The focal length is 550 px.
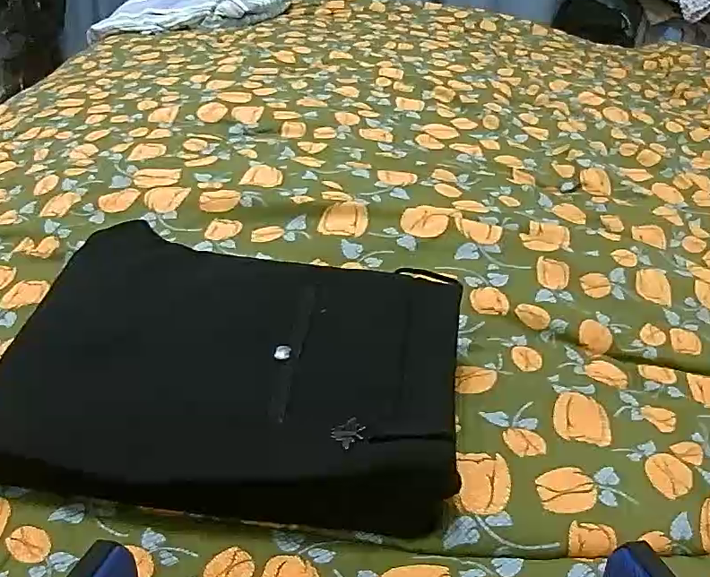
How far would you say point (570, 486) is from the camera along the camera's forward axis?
0.311 m

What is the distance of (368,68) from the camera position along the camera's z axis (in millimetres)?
942

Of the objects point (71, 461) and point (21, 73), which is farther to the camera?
point (21, 73)

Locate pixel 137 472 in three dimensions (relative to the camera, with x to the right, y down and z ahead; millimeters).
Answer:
(-117, 94, 266)

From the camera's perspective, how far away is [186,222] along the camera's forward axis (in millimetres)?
513

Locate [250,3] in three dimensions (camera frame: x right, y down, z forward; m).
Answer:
(-0.259, -0.728, 1.243)

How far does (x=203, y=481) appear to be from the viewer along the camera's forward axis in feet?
0.872

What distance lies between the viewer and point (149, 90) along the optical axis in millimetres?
842

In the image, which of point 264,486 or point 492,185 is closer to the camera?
point 264,486

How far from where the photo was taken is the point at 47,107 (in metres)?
0.817

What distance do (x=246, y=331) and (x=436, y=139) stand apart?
0.497 metres

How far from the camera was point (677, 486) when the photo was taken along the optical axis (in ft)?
1.007

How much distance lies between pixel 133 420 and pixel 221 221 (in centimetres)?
26.2

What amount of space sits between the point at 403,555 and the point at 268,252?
290 mm

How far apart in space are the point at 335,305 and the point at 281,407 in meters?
0.091

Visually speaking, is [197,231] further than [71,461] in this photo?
Yes

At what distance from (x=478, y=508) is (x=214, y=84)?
0.784m

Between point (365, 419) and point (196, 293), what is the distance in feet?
0.529

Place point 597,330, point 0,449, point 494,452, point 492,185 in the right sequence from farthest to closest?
point 492,185 > point 597,330 > point 494,452 > point 0,449

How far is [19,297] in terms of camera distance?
430 mm

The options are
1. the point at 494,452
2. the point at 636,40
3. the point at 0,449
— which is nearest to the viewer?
the point at 0,449

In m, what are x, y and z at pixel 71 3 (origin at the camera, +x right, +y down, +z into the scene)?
(-1.366, -1.466, 2.199)

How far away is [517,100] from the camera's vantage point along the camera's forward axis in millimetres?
909
